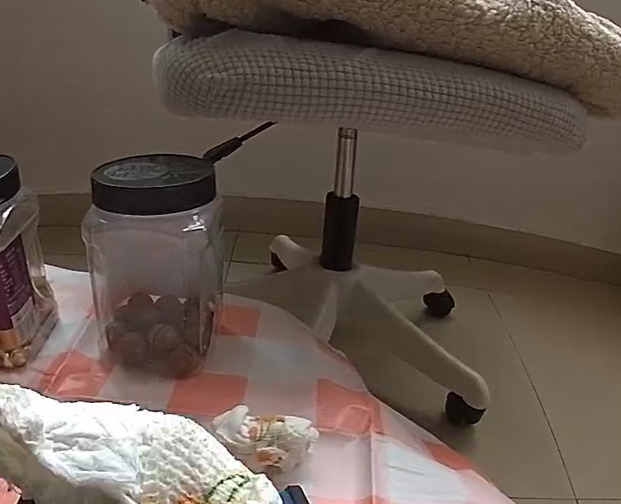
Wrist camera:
Q1. Depth to the surface at (19, 275), please. A rough figure will do.
A1. approximately 0.36 metres

Q2. From where the camera is, is the surface at (372, 138) the more distant one compared to the surface at (417, 437)?
A2. yes

Q3. Distance from camera: which is greater, the surface at (325, 455) or the surface at (4, 27)?
A3. the surface at (4, 27)

Q4. Checking: how far is the surface at (253, 242) from my camera right now? A rough figure will do.
A4. approximately 1.25 metres

